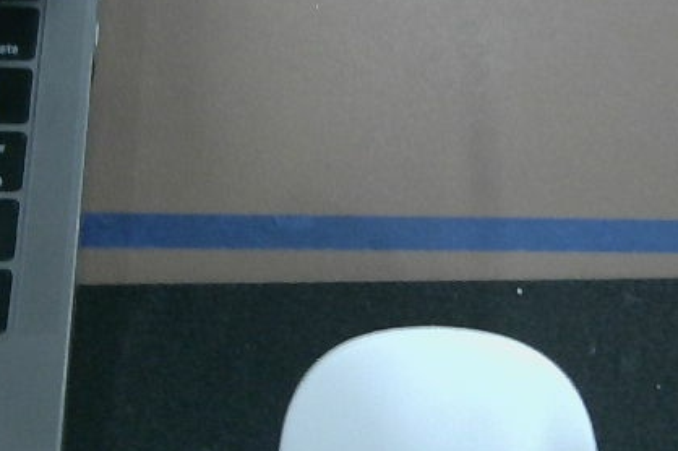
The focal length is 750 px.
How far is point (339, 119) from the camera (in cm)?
21.9
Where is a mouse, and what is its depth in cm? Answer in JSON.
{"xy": [440, 443], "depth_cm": 16.2}
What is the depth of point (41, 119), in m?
0.20
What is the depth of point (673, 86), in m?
0.23
